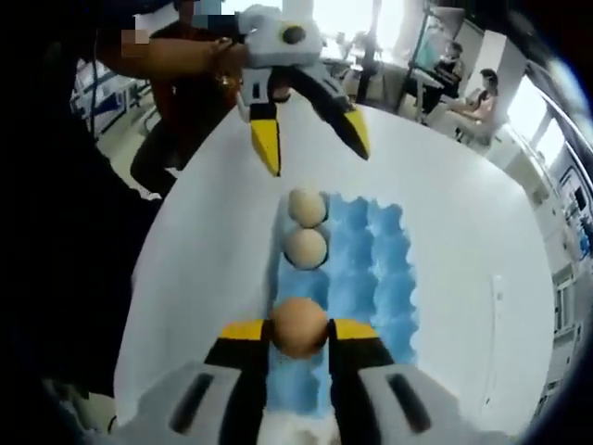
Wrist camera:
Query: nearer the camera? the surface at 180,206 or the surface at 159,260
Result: The surface at 159,260.
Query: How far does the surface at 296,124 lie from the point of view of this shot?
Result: 35.8 cm.
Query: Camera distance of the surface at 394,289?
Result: 18.1 cm.
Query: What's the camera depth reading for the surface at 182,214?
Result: 23.8 cm.
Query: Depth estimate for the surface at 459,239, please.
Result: 24.2 cm.
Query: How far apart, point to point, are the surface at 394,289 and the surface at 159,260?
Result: 28.2 cm.
